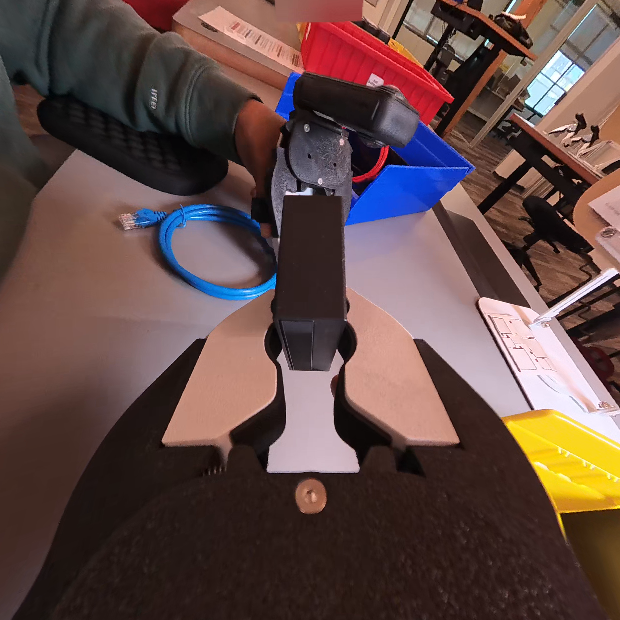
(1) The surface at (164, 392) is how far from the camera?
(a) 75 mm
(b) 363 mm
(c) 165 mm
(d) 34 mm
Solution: a
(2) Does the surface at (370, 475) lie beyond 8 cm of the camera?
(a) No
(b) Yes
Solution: a
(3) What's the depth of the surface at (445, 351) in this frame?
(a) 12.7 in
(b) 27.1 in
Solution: a
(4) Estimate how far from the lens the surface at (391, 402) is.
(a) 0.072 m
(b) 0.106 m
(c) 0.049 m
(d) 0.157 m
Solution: a
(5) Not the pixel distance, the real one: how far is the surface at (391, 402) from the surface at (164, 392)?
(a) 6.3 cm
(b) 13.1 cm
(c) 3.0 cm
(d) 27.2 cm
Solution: a
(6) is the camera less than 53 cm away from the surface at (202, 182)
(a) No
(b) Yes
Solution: b
